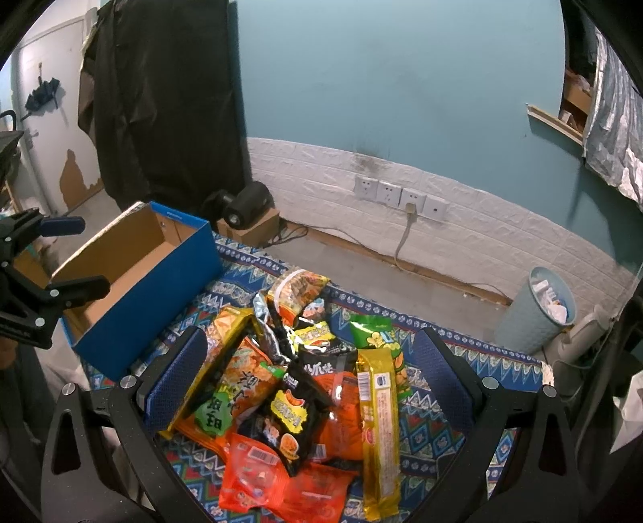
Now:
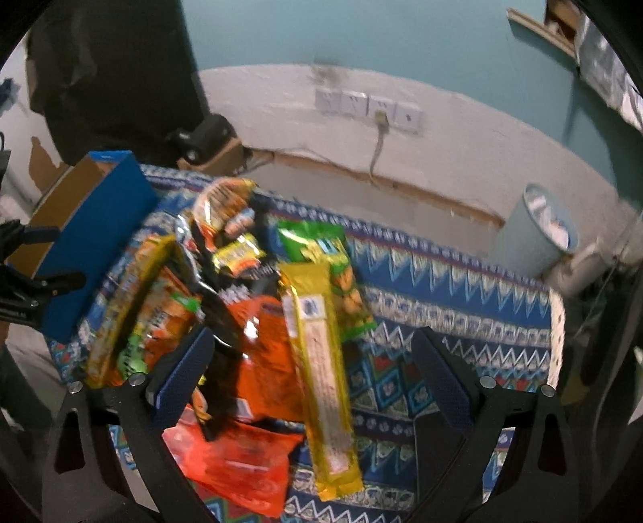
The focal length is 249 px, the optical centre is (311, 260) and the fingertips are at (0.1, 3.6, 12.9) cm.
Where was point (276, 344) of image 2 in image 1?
[350, 405]
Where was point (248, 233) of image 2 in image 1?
[323, 320]
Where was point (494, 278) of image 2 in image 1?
[499, 357]
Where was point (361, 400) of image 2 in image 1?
[400, 446]
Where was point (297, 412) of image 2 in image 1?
[359, 454]
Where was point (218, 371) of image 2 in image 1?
[307, 425]
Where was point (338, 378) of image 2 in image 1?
[394, 427]
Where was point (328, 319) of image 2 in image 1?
[392, 388]
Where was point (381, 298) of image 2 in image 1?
[416, 374]
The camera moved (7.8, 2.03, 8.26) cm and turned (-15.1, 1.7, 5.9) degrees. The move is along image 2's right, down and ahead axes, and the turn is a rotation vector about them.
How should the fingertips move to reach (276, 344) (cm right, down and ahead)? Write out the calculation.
Same point in image 1: (350, 405)
Lens distortion: too large to triangulate
Estimated depth ≈ 19.5 cm
Right of the camera ≈ -2.9 cm
Down from the camera ≈ 6.9 cm
From the fingertips = (right, down, depth) − fingertips = (-2.9, 6.9, 19.5) − (0.1, 3.6, 12.9) = (-3.0, 3.3, 6.6) cm
Between the fingers? no
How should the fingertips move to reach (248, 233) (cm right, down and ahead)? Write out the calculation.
Same point in image 1: (323, 320)
Lens distortion: small
With the camera's turn undone = (323, 320) rotated by (15.1, -1.7, -5.9) degrees = (318, 252)
Shift in x = 318 − 248 = 70 px
Pixels from centre = 318 − 311 = 7 px
Depth = (focal length × move right − pixels from centre × move ahead) / shift = (249 × 7.8 − 7 × 8.26) / 70 = (1942.2 − 57.82) / 70 = 1884.38 / 70 = 26.9 cm
Right of the camera ≈ -7.0 cm
Down from the camera ≈ -3.0 cm
From the fingertips = (right, down, depth) − fingertips = (-7.0, -3.0, 26.9) − (0.1, 3.6, 12.9) = (-7.1, -6.6, 14.0) cm
Between the fingers? no
